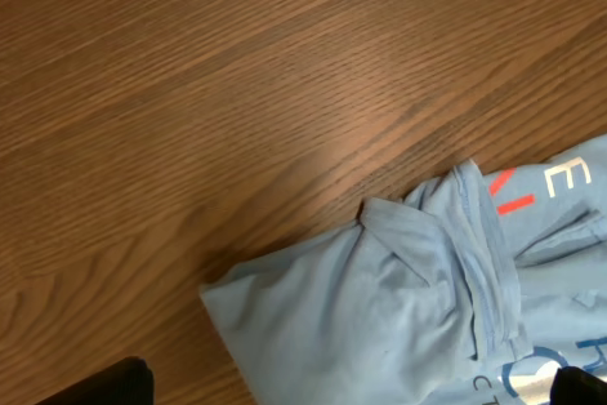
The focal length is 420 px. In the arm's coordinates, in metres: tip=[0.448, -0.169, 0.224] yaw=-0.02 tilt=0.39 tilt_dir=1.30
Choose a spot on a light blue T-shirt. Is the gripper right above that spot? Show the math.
Light blue T-shirt: pixel (401, 326)
Spot straight below the gripper: (321, 255)
Error right in the picture ≈ 0.060 m
Error up in the picture ≈ -0.055 m
Picture right, in the arm's axes = (cos(yaw), sin(yaw)) = (cos(-0.02), sin(-0.02)) = (1.000, -0.020)
Picture up, in the arm's axes = (-sin(yaw), cos(yaw)) = (0.020, 1.000)
Move = error right · picture right + error up · picture up = 0.060 · (1.000, -0.020) + (-0.055) · (0.020, 1.000) = (0.059, -0.056) m
New position = tip + move = (0.448, -0.169) + (0.059, -0.056) = (0.507, -0.225) m
Distance to move = √(0.059² + (-0.056)²) = 0.081 m
Lined up (within 0.02 m)? 0.081 ≥ 0.02, so no
